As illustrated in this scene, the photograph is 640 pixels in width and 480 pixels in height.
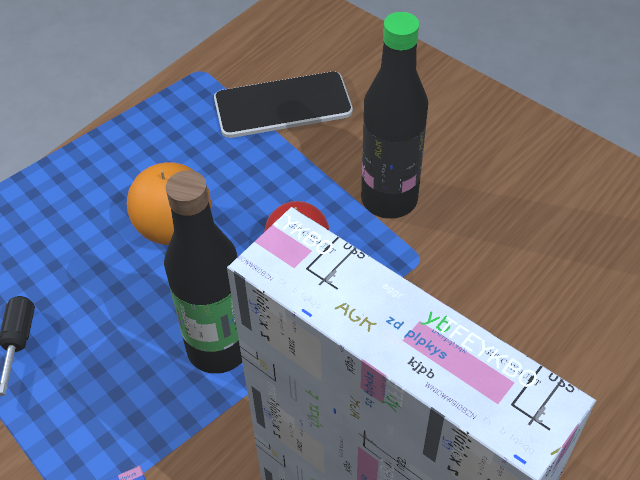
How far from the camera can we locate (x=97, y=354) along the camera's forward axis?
2.851 ft

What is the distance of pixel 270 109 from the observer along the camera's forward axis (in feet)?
3.44

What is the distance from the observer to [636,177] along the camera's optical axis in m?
0.99

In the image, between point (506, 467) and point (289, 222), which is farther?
point (289, 222)

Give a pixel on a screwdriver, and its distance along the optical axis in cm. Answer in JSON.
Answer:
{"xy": [14, 332], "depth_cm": 85.7}

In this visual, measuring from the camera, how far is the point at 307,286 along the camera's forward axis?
53.2 cm

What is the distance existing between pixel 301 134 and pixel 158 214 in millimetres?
219

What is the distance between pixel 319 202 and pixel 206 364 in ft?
0.74

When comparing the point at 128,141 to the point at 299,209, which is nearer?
the point at 299,209

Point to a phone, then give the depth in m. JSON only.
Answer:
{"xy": [282, 104], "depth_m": 1.052}

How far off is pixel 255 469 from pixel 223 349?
0.11 m

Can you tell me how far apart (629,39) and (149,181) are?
74.49 inches

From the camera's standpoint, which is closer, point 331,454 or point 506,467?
point 506,467

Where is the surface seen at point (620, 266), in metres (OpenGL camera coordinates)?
(0.297, -0.026, -0.921)

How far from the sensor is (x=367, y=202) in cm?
95.9

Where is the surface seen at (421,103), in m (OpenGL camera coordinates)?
(0.093, 0.125, -0.852)

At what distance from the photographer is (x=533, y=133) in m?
1.03

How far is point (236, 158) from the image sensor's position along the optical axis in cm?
101.5

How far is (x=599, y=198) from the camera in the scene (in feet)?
3.19
